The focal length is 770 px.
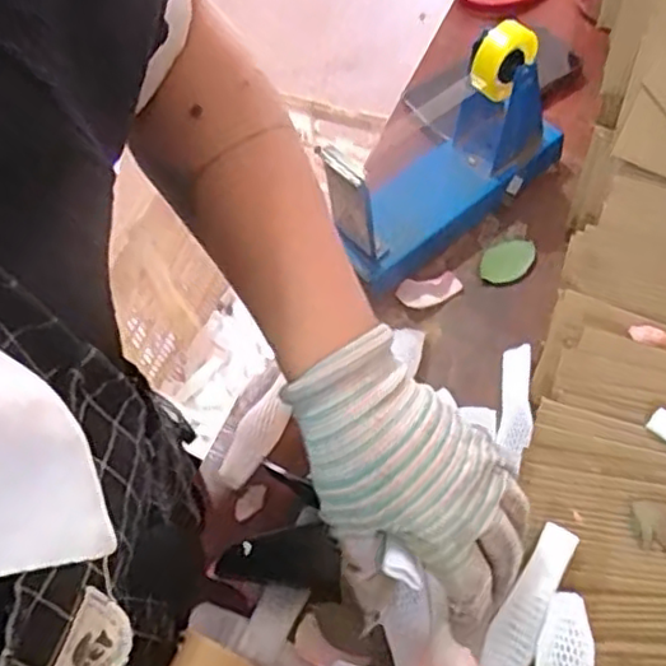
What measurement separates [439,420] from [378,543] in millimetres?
64

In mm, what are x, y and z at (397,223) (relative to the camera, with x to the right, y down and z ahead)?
(50, -82, 579)

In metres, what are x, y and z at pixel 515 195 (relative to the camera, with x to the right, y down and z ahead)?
(0.144, -0.108, 0.593)

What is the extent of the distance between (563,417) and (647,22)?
0.291 metres

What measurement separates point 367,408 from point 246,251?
3.62 inches

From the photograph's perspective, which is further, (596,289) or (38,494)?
(596,289)

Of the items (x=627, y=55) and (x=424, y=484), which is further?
(x=627, y=55)

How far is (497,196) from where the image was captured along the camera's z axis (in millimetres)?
584

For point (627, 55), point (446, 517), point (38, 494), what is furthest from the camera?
point (627, 55)

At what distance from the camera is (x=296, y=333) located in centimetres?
34.7

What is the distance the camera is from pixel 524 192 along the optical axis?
0.595 meters

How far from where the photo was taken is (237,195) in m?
0.360

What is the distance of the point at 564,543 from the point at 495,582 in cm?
6.4

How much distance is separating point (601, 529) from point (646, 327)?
5.23 inches

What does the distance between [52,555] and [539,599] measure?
282 mm

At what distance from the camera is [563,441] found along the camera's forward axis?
1.463ft

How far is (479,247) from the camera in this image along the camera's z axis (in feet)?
1.915

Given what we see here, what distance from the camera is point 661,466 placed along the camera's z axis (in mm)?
429

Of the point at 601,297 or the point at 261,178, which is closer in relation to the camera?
the point at 261,178

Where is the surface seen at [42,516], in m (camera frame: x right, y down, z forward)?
(-0.065, 0.042, 0.186)

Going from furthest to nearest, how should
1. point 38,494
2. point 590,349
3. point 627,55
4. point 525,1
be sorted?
point 525,1 > point 627,55 > point 590,349 > point 38,494

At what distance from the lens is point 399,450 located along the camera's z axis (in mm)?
341

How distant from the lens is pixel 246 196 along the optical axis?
358 mm
